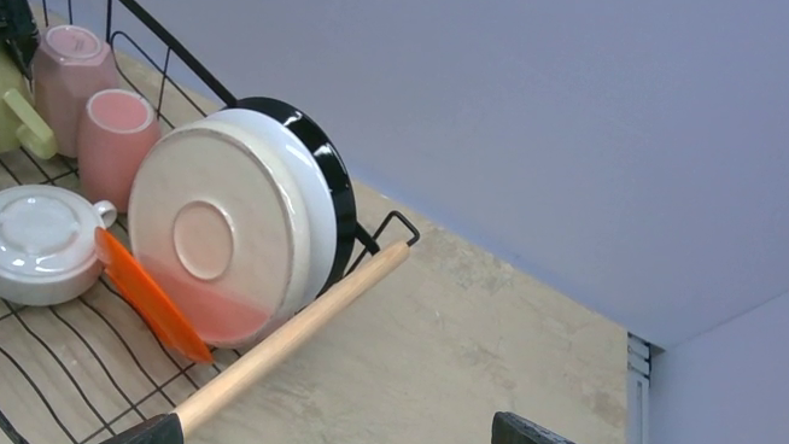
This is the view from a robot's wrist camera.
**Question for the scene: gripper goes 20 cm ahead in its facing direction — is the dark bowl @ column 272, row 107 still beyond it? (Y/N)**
Y

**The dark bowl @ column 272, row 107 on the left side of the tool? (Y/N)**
Y

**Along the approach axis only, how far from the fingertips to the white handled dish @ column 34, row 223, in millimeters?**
290 mm

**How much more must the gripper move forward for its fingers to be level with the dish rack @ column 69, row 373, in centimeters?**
21.1 cm

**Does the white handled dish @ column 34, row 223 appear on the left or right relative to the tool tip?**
Left

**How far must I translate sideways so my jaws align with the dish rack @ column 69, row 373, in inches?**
9.3 in to the left

